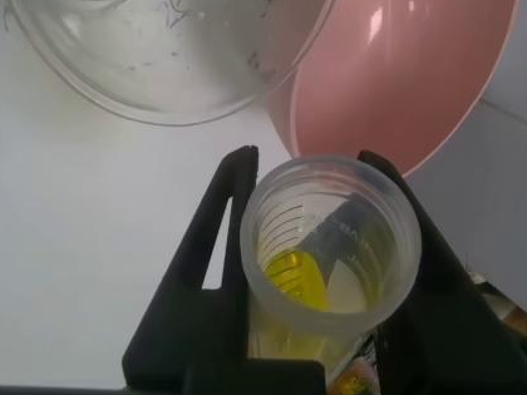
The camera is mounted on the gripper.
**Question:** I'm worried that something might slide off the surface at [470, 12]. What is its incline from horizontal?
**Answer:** 69 degrees

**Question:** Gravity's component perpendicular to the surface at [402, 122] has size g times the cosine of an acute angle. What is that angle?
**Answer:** 64 degrees

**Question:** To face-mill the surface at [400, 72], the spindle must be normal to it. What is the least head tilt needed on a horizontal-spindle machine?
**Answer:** 45 degrees

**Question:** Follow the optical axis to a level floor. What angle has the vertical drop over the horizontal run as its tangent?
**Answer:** 39 degrees

